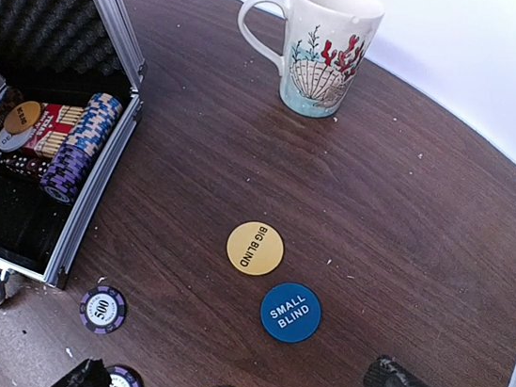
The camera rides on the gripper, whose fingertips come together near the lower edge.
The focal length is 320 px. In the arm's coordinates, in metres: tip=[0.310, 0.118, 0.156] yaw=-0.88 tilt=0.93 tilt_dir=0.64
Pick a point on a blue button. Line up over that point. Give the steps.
Blue button: pixel (290, 313)
Spot straight below the gripper: (225, 378)
Offset right in the picture ≈ 0.052 m
Offset up in the picture ≈ 0.050 m
Picture right, in the arm's axes = (cos(yaw), sin(yaw)) = (cos(-0.88), sin(-0.88)) = (0.637, -0.771)
Picture up, in the arm's axes = (-sin(yaw), cos(yaw)) = (0.771, 0.637)
Move = offset right × picture right + offset up × picture up = 0.052 × (0.637, -0.771) + 0.050 × (0.771, 0.637) = (0.072, -0.008) m
New position = tip + move = (0.310, 0.118) + (0.072, -0.008) = (0.382, 0.110) m
Length of the move = √(0.072² + (-0.008)²) = 0.072 m
Lined up before the move (within 0.02 m)? 0.072 ≥ 0.02, so no
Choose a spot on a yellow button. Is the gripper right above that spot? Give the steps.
Yellow button: pixel (255, 248)
Spot straight below the gripper: (225, 378)
Offset right in the picture ≈ 0.025 m
Offset up in the picture ≈ 0.106 m
Picture right, in the arm's axes = (cos(yaw), sin(yaw)) = (cos(-0.88), sin(-0.88)) = (0.637, -0.771)
Picture up, in the arm's axes = (-sin(yaw), cos(yaw)) = (0.771, 0.637)
Move = offset right × picture right + offset up × picture up = 0.025 × (0.637, -0.771) + 0.106 × (0.771, 0.637) = (0.098, 0.048) m
New position = tip + move = (0.310, 0.118) + (0.098, 0.048) = (0.408, 0.166) m
Length of the move = √(0.098² + 0.048²) = 0.109 m
Lined up (within 0.02 m)? 0.109 ≥ 0.02, so no
